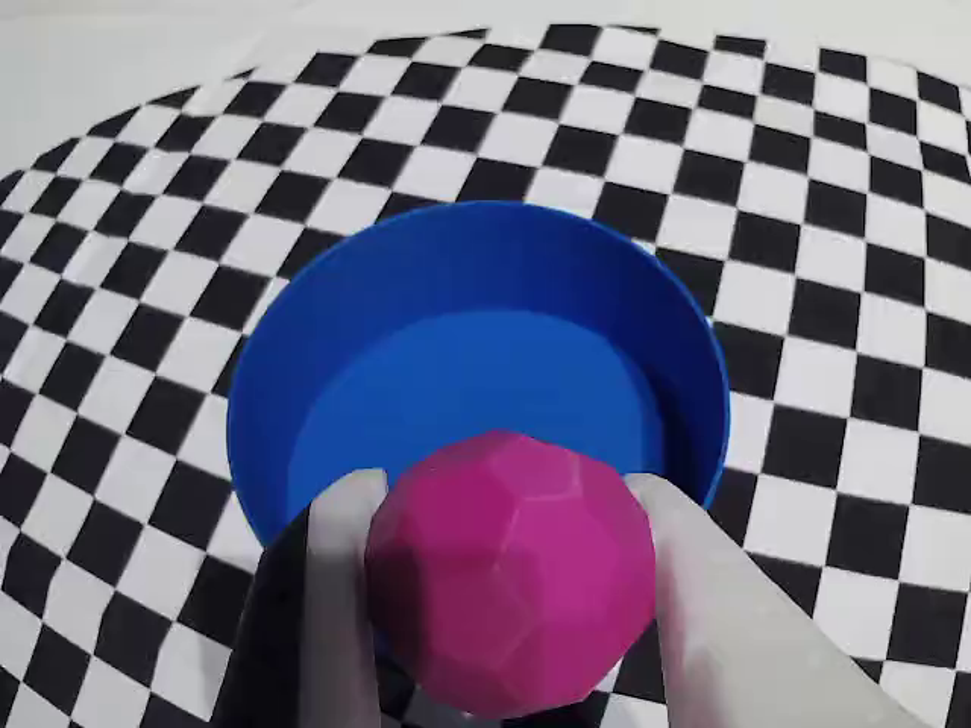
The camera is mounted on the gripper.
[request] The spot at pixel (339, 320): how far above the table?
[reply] 1.7 cm.
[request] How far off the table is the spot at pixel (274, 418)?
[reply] 1.7 cm.
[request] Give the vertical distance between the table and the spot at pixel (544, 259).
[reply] 2.1 cm.
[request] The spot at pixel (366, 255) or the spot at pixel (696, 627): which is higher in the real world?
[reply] The spot at pixel (696, 627).
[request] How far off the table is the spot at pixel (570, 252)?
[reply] 2.7 cm.
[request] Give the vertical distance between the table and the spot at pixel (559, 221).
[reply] 3.6 cm.
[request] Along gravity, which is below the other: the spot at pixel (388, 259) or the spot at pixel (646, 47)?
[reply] The spot at pixel (646, 47).
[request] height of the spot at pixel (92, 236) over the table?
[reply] 0.0 cm.
